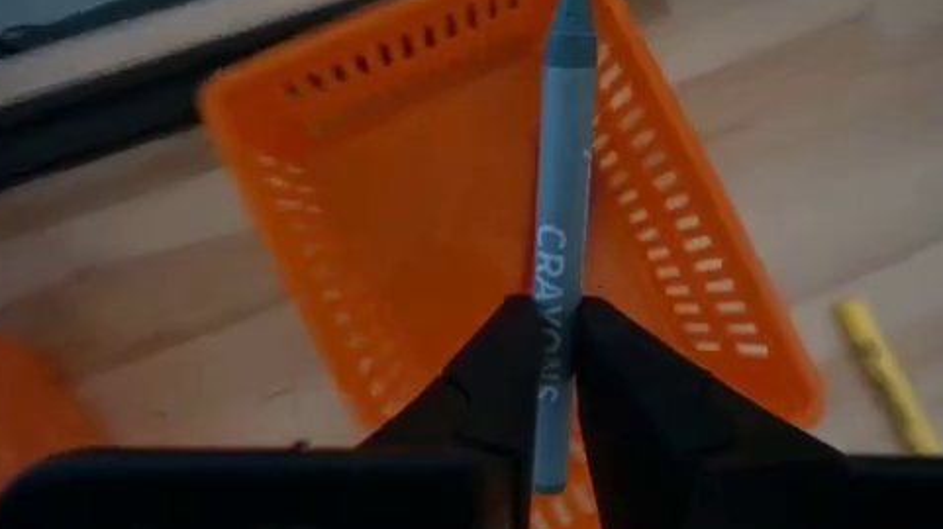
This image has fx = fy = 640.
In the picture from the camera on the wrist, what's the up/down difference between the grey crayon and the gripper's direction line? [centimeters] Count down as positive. -2.6
